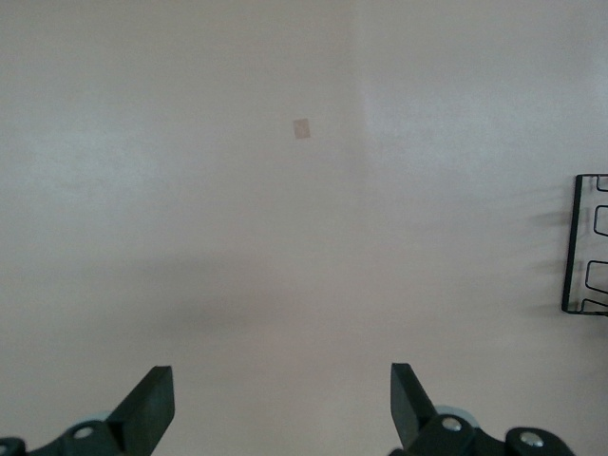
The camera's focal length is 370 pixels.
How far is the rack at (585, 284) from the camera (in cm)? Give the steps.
Physical span ~ 22.9 cm
Opposite edges: (584, 174), (584, 314)
Span in the image = 314 - 174 = 140 px
Depth = focal length * physical span / span in the image = 370 * 22.9 / 140 = 60.5 cm
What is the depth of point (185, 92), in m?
0.579
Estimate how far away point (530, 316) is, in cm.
60.6
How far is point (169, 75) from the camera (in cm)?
57.7
